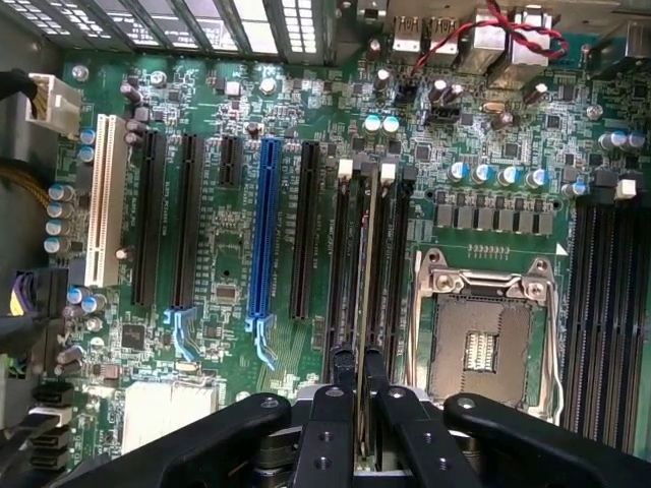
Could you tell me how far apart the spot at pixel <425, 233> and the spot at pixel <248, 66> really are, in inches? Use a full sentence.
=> Measured point to point, the spot at pixel <425, 233> and the spot at pixel <248, 66> are 5.0 in apart.
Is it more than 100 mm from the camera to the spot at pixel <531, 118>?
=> yes
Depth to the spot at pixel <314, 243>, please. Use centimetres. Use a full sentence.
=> In this image, the depth of the spot at pixel <314, 243> is roughly 20.8 cm.
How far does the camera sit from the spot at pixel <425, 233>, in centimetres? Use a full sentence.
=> In this image, the depth of the spot at pixel <425, 233> is roughly 20.8 cm.
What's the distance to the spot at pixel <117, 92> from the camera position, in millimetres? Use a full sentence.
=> The spot at pixel <117, 92> lies at roughly 210 mm from the camera.
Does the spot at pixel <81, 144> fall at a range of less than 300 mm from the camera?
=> yes
